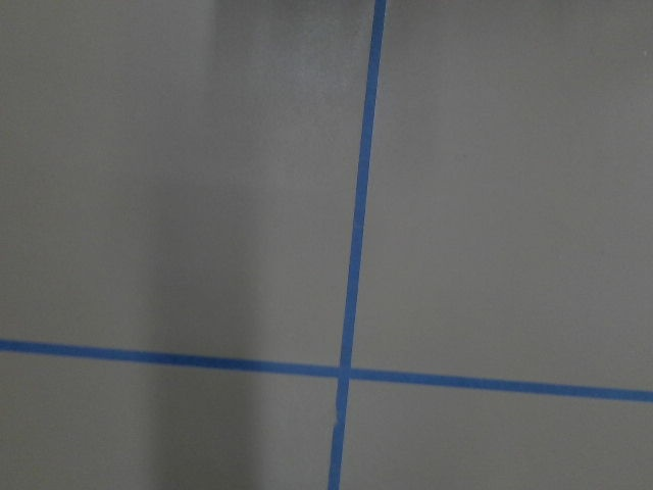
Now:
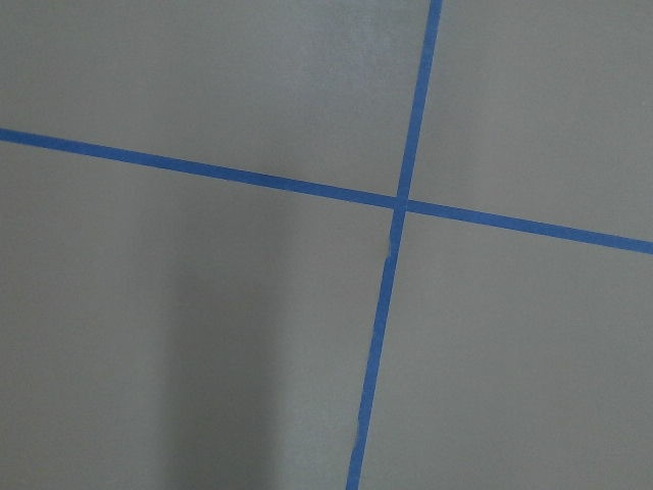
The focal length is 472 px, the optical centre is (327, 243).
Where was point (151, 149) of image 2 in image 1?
[101, 342]
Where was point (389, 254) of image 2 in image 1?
[337, 422]
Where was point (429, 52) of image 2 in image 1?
[358, 226]
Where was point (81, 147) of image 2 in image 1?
[32, 347]
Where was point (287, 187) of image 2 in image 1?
[235, 367]
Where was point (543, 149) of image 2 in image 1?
[471, 308]
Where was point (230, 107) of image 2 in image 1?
[174, 295]
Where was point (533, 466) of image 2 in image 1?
out of view
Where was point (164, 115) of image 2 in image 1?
[111, 308]
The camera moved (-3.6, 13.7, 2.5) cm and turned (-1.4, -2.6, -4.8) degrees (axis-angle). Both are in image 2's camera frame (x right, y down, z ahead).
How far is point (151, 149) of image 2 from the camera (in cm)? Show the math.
In image 1: (101, 342)
Lens distortion: small
Corrected for the turn = (101, 342) rotated by (1.4, 2.6, 4.8) degrees = (121, 310)
Shift in y = 310 - 149 = 161 px
Pixels from centre = 310 - 243 = 67 px
Depth = (focal length * move down - pixels from centre * move ahead) / shift = (472 * 13.7 - 67 * 2.5) / 161 = (6466.4 - 167.5) / 161 = 6298.9 / 161 = 39.1 cm
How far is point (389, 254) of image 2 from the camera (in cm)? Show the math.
In image 1: (337, 422)
Lens distortion: small
Corrected for the turn = (337, 422) rotated by (1.4, 2.6, 4.8) degrees = (344, 410)
Shift in y = 410 - 254 = 156 px
Pixels from centre = 410 - 243 = 167 px
Depth = (focal length * move down - pixels from centre * move ahead) / shift = (472 * 13.7 - 167 * 2.5) / 156 = (6466.4 - 417.5) / 156 = 6048.9 / 156 = 38.8 cm
